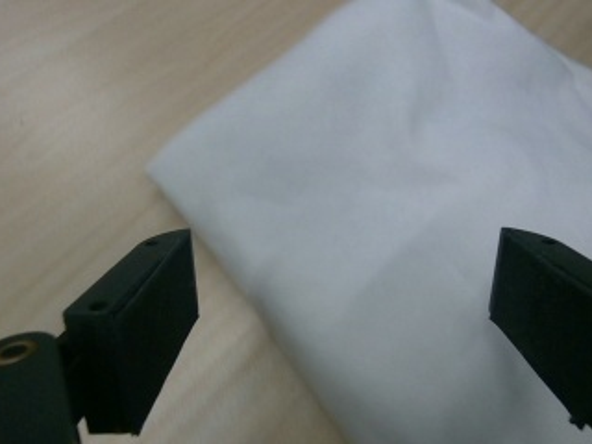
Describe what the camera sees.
A pale white cloth lies on a light wood-grain surface, with one corner pointing to the left. Two dark gripper fingers reach in from the left and right edges, and the picture is a little blurry.
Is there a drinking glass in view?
No, there is no drinking glass in view.
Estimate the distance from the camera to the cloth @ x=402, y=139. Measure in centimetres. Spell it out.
Thirteen centimetres
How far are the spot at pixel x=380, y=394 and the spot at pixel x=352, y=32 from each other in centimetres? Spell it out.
Twelve centimetres
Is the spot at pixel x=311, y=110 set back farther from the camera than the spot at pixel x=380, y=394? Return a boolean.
True
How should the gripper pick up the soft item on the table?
Pinch a corner or edge gently and lift slowly so it doesn't bunch up or slip.
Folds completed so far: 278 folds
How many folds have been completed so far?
278 folds
